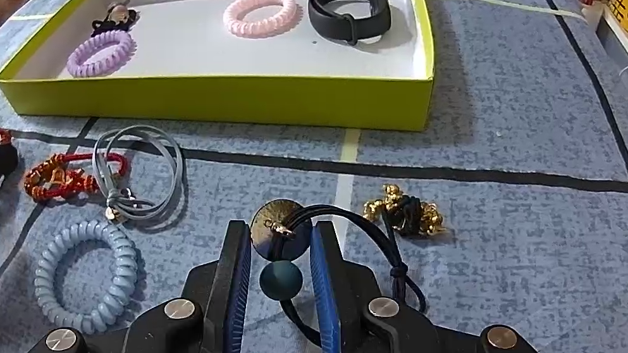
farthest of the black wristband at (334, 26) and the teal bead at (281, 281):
black wristband
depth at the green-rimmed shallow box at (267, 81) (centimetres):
17
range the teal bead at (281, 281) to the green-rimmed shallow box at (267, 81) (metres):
0.09
